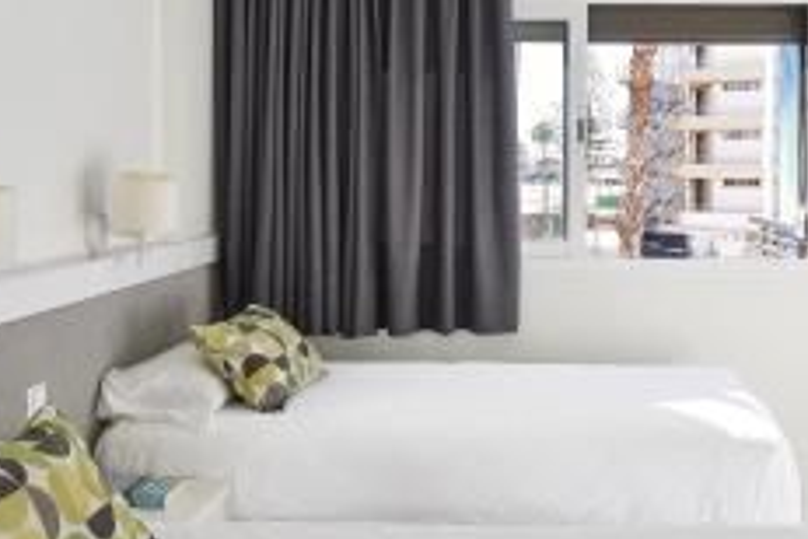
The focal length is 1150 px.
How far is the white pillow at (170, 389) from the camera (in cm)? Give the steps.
Endpoints: (98, 386), (228, 394)
Actual size ≈ 37.1 cm
Size in the image = √((228 - 98)² + (394 - 386)²) = 130 px
Depth = focal length · actual size / size in the image = 1150 · 37.1 / 130 = 328.2 cm
